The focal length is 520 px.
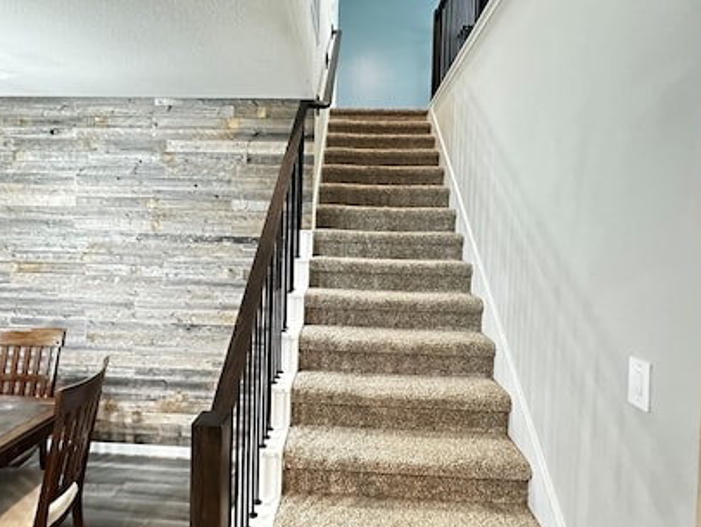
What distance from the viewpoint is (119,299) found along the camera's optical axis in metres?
3.54

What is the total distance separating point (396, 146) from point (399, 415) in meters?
2.64

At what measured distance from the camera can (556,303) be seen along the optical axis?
72.6 inches

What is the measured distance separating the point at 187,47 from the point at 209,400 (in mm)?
2226

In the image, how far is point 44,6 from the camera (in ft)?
6.50

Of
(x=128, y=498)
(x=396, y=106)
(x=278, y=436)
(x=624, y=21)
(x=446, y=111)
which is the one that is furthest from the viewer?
(x=396, y=106)

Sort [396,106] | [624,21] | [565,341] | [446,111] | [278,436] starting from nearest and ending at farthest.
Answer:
[624,21]
[565,341]
[278,436]
[446,111]
[396,106]

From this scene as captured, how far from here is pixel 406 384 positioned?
2.32m

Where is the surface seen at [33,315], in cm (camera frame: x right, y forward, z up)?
(-222, 355, -36)

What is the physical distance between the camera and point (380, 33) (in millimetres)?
5942

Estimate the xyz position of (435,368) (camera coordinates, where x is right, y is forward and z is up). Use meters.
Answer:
(0.40, 2.50, -0.50)

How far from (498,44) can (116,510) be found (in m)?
3.26

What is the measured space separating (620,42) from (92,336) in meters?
3.46

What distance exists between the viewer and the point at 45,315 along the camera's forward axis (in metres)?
3.55

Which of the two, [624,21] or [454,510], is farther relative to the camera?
[454,510]

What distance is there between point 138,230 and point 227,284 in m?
0.71

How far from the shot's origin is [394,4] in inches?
233

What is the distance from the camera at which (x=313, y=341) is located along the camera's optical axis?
2.43 m

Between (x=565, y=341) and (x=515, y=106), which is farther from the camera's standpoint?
(x=515, y=106)

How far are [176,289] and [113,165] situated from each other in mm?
965

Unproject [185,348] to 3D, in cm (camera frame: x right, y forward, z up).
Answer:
(-114, 354, -58)

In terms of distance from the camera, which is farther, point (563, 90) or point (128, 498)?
point (128, 498)

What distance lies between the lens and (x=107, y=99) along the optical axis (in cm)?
347
